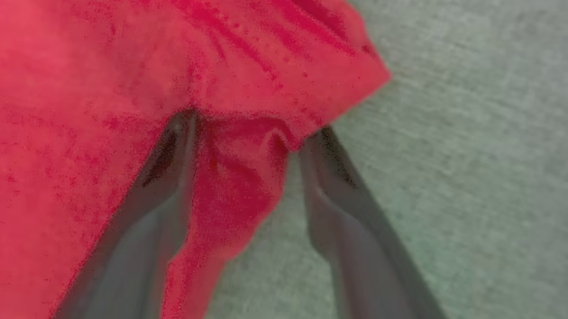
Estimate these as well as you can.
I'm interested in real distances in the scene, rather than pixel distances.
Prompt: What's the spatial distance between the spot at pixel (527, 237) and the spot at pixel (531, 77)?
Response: 3.5 centimeters

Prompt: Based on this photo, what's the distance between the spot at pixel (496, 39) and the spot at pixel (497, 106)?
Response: 1.4 centimeters

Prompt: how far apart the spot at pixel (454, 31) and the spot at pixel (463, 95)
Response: 1.3 centimeters

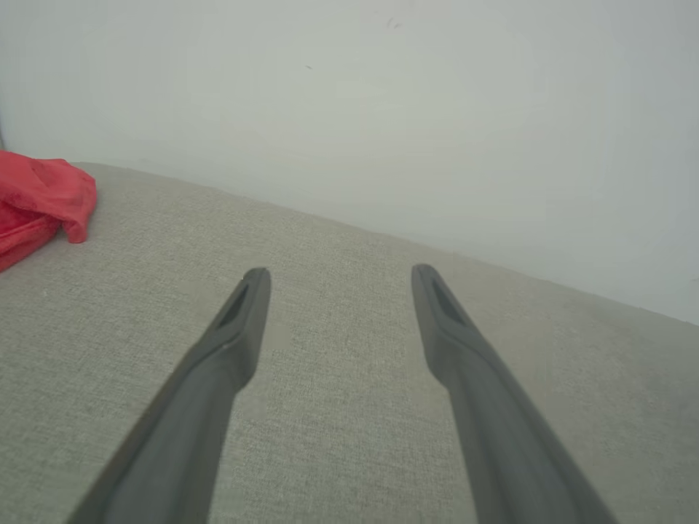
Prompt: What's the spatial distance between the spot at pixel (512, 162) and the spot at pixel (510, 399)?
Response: 62.6 centimeters

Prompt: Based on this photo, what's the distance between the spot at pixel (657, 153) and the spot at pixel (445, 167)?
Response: 36.2 centimeters

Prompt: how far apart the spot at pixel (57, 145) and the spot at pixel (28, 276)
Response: 53.7 centimeters

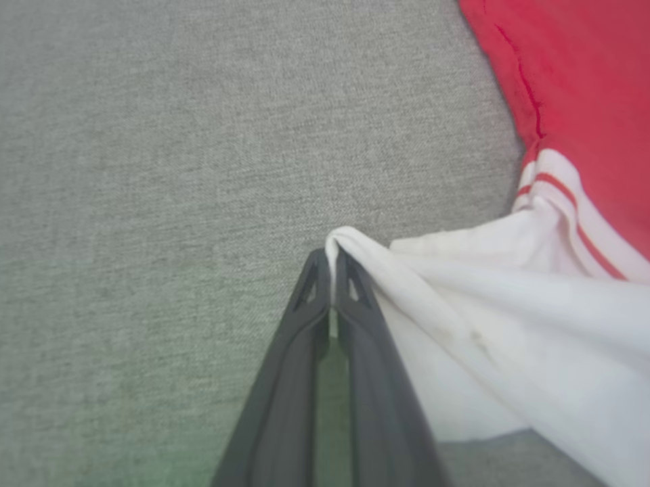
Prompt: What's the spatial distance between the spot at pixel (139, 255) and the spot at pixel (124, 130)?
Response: 5.6 centimeters

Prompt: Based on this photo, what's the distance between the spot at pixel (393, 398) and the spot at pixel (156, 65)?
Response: 16.3 centimeters

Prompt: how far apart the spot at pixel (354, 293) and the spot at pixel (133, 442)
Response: 7.5 centimeters

